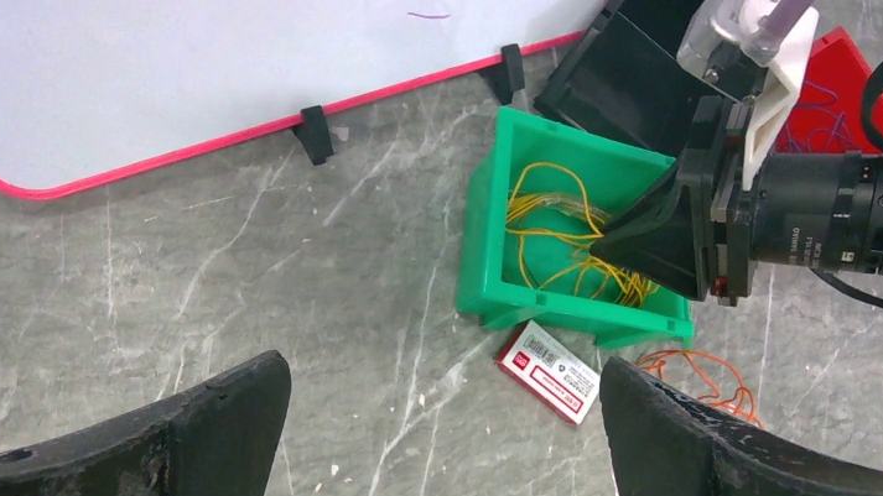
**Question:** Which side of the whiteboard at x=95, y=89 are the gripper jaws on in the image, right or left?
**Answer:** right

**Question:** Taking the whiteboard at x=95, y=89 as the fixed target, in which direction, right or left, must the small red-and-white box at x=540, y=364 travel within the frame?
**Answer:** left

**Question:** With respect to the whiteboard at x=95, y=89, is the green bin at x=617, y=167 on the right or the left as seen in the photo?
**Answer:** right

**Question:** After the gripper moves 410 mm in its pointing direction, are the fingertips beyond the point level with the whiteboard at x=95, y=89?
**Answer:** Yes.

